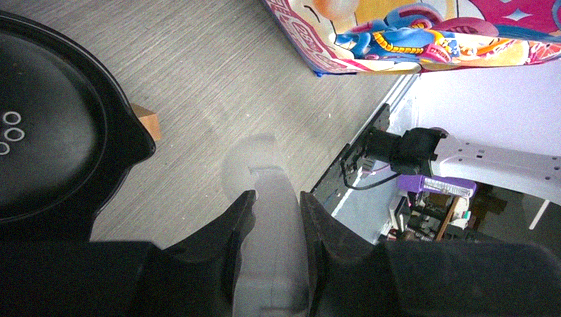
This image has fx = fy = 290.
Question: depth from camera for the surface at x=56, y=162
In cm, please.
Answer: 18.5 centimeters

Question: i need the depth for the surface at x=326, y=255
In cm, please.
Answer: 6.2 centimeters

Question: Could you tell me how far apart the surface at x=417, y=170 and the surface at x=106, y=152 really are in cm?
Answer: 49.2 centimeters

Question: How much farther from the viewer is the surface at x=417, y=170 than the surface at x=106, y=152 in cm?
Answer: 31.9 centimeters

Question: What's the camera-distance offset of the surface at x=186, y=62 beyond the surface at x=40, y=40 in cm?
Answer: 10.6 centimeters

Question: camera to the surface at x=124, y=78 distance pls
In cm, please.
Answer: 22.3 centimeters

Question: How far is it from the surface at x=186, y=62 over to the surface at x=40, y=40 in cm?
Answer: 11.7 centimeters

